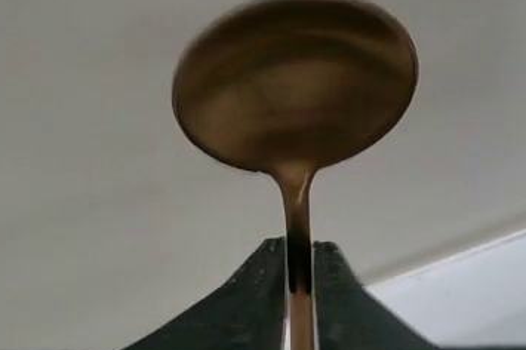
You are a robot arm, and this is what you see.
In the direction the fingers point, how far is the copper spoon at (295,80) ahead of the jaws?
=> 2.3 cm
